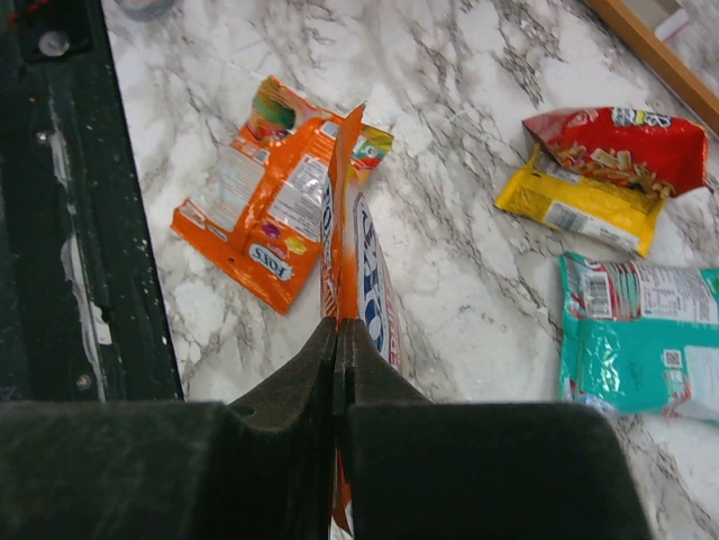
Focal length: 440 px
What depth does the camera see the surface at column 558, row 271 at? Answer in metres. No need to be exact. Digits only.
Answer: 0.38
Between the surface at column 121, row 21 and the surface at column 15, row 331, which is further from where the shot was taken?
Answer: surface at column 121, row 21
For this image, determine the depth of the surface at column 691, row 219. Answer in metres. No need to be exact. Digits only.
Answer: 0.38
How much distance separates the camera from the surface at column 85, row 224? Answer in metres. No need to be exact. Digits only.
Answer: 0.41
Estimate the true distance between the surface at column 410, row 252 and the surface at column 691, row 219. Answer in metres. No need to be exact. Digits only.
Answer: 0.25
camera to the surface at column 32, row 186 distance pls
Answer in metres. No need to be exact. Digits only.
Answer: 0.42
